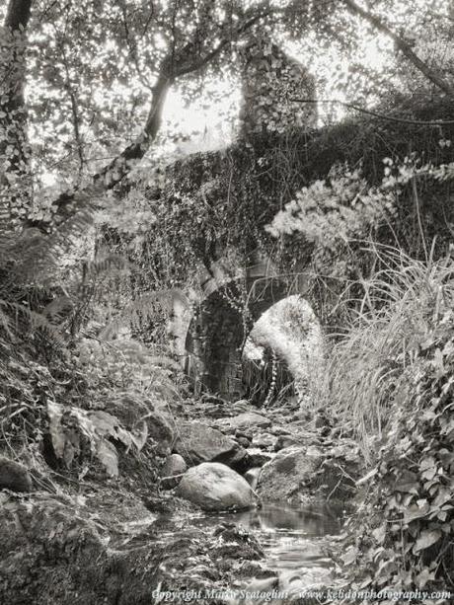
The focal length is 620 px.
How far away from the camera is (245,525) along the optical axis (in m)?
3.63

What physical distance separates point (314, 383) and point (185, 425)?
3.93ft

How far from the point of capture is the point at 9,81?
4910 mm

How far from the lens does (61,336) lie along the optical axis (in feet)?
11.1

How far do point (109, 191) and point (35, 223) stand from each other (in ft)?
4.96

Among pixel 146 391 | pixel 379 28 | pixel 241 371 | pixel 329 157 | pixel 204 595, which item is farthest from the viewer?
pixel 241 371

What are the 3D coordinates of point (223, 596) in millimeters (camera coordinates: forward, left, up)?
(2066, 12, -984)

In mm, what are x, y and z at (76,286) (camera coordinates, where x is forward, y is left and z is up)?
(3717, 906, 95)

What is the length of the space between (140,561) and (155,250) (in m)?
7.23

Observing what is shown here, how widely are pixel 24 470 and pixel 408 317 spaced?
1.84 metres

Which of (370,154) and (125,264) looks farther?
(370,154)

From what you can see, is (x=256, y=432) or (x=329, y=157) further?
(x=329, y=157)

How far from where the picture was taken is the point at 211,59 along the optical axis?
6723mm

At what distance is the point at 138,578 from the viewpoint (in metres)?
2.19

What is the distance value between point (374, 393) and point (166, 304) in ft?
4.42

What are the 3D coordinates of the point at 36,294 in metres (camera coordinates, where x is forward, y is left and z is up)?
(3.65, 1.13, 0.05)

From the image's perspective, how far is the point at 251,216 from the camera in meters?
8.26

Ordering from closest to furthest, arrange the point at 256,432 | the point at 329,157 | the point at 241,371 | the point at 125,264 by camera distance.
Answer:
the point at 125,264, the point at 256,432, the point at 329,157, the point at 241,371

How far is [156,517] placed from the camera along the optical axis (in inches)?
128

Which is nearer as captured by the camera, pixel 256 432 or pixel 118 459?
pixel 118 459

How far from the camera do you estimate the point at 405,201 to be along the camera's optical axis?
21.8 ft

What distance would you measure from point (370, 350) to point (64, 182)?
3.35m

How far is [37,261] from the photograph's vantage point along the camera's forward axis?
3332 millimetres
